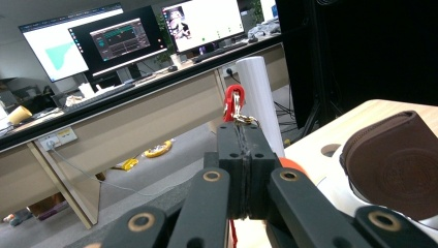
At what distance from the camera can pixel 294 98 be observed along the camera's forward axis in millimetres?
1457

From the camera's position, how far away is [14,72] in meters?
3.399

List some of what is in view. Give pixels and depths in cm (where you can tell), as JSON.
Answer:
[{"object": "post", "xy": [262, 97], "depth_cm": 16.1}, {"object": "clip", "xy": [233, 103]}]

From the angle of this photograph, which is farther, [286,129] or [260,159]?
[286,129]

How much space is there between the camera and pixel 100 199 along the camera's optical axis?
1.739 m

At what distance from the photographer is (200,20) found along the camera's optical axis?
5.757ft

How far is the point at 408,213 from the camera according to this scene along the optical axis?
0.234 m

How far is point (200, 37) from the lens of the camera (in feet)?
5.913

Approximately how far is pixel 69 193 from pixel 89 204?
18.4 centimetres

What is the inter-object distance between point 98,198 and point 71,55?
275.0 centimetres

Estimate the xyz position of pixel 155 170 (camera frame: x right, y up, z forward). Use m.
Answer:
(-0.544, -0.401, 1.923)

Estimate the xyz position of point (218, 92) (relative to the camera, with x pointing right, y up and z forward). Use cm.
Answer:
(-0.3, 23.8, 168.3)

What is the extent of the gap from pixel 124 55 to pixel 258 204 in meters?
1.868

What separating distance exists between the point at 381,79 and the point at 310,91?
39.6cm

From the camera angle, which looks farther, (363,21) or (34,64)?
(34,64)

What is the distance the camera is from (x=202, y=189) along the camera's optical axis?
2.60 inches

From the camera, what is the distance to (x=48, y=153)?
4.176 ft

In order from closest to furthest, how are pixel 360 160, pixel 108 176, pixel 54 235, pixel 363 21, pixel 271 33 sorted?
1. pixel 360 160
2. pixel 363 21
3. pixel 54 235
4. pixel 271 33
5. pixel 108 176
